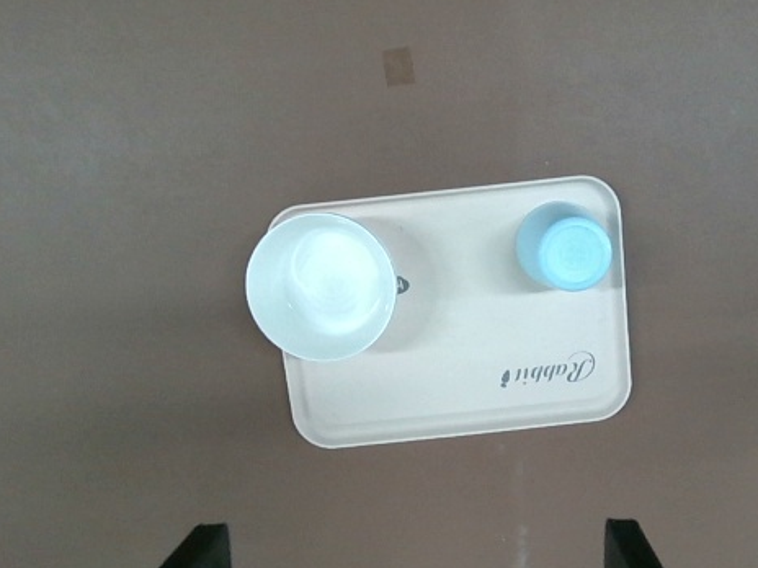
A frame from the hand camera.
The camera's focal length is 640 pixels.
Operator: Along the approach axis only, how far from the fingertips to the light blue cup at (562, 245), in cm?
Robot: 30 cm
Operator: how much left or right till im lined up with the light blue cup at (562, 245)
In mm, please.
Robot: right: 83 mm
